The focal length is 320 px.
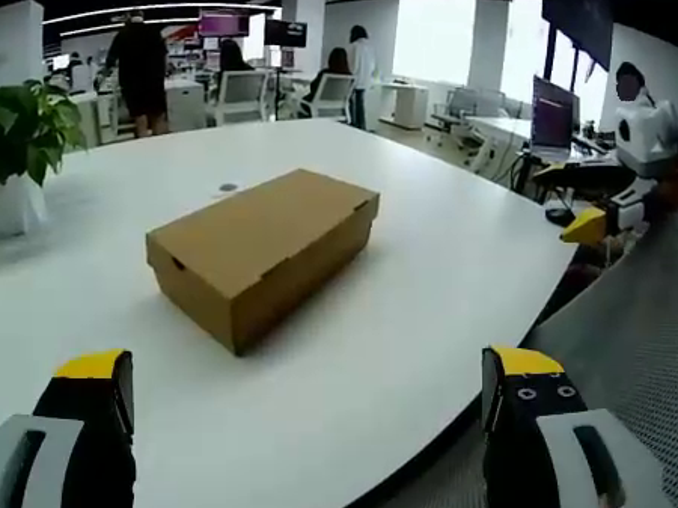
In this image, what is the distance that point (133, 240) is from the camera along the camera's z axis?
0.454m

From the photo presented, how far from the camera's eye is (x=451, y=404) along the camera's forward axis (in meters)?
0.293

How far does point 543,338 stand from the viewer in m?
0.360

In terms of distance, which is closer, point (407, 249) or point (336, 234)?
point (336, 234)

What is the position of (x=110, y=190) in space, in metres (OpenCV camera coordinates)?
(-0.522, -0.131, 0.587)

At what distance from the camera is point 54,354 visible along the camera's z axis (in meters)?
0.246

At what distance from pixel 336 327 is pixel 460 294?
19.2cm

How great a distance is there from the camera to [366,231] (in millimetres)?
493

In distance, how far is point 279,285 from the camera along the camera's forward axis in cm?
32.6

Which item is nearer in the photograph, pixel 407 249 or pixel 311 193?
pixel 311 193

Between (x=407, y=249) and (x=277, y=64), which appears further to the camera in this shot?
(x=277, y=64)

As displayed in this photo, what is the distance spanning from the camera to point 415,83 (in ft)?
16.553

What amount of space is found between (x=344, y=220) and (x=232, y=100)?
255.4cm

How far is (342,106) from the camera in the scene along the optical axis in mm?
3115

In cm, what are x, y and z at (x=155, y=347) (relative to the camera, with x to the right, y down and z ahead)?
(-19.9, 11.0, 30.3)

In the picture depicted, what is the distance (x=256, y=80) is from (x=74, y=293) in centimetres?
265.3

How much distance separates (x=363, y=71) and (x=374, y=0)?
3.281 meters
